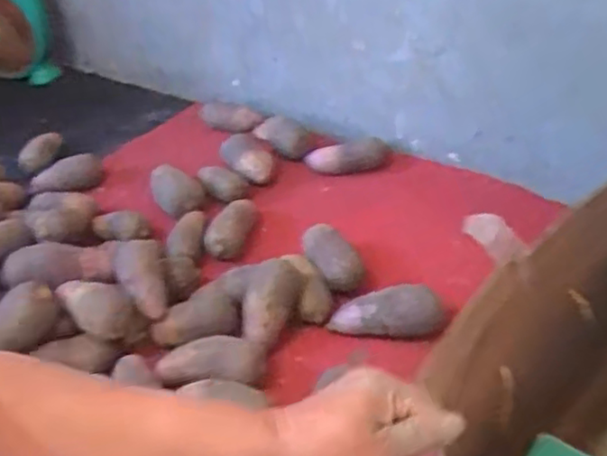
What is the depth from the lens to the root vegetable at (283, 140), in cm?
147.2
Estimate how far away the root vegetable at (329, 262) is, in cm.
110.9
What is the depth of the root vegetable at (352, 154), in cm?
138.8
